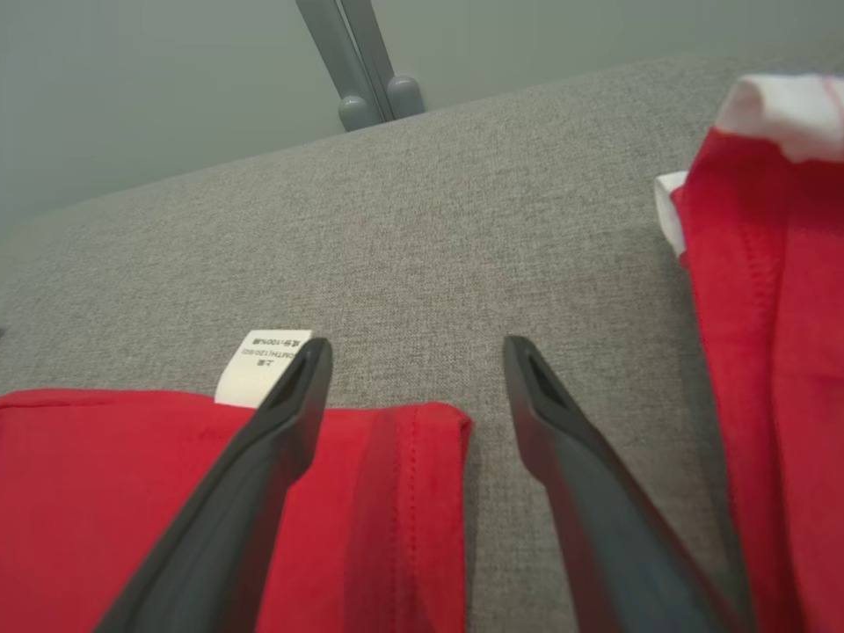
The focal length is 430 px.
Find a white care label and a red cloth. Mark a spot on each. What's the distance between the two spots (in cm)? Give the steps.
White care label: pixel (269, 348), depth ≈ 16.1 cm
Red cloth: pixel (10, 495), depth ≈ 15.6 cm
Offset across the image ≈ 11.2 cm
Depth offset = 16.1 − 15.6 = 0.5 cm
Distance = √(offset across the image² + depth offset²) = √(11.2² + 0.5²) = 11.2 cm
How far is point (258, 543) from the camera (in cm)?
6.6
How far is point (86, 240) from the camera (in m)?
0.264
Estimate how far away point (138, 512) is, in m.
0.139
